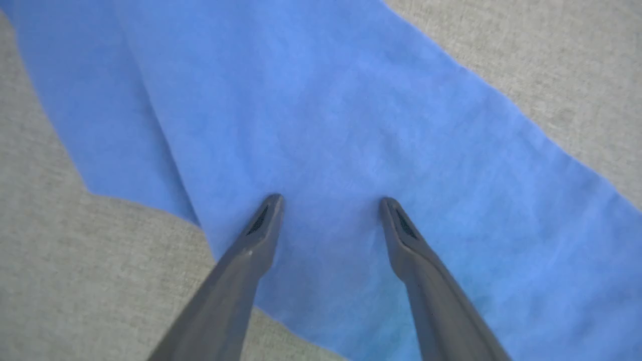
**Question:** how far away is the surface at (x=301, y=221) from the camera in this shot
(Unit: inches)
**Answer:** Around 3.9 inches.

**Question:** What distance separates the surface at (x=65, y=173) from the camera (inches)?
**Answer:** Roughly 3.5 inches from the viewpoint.

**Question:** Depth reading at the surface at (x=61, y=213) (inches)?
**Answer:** The camera is 3.5 inches from the surface at (x=61, y=213).

